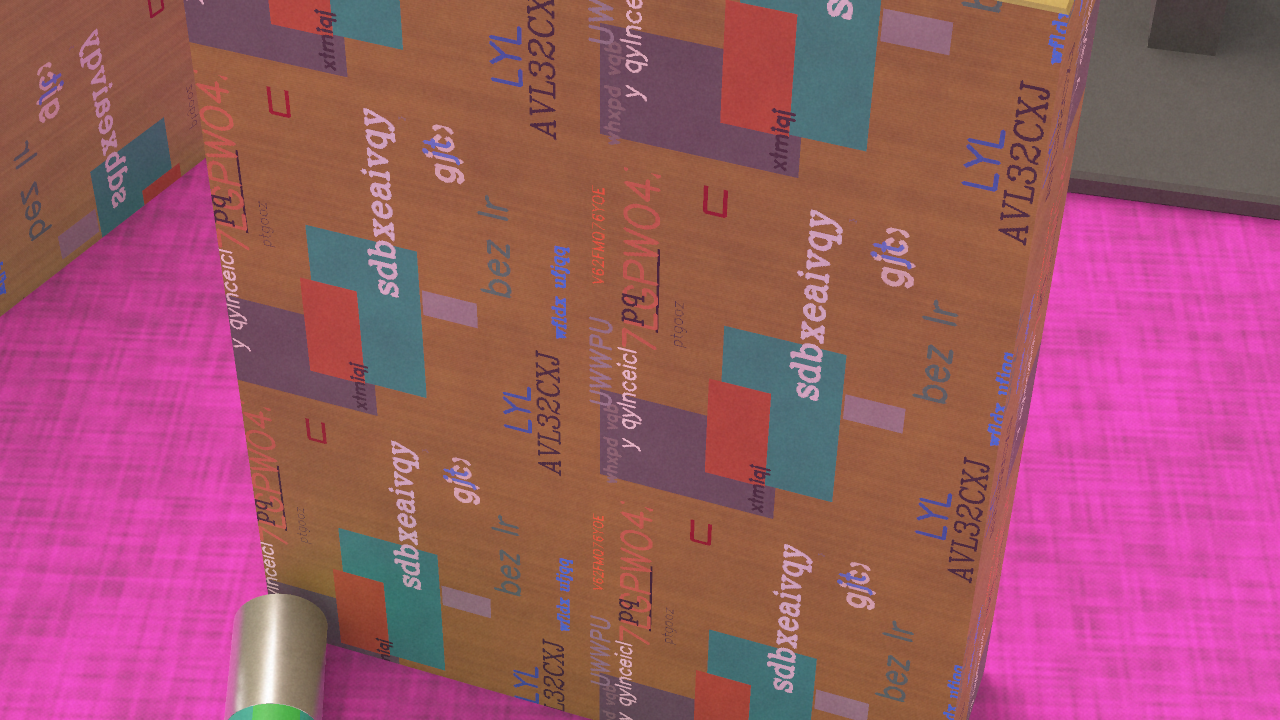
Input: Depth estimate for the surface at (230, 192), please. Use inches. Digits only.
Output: 21.9
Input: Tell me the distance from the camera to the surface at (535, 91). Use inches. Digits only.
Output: 19.9
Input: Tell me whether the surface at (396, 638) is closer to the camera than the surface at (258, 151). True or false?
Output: false
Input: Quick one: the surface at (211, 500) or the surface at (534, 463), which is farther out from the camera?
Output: surface at (211, 500)
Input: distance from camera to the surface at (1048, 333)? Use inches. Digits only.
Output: 30.1
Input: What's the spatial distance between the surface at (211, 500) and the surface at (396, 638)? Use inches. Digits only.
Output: 3.5
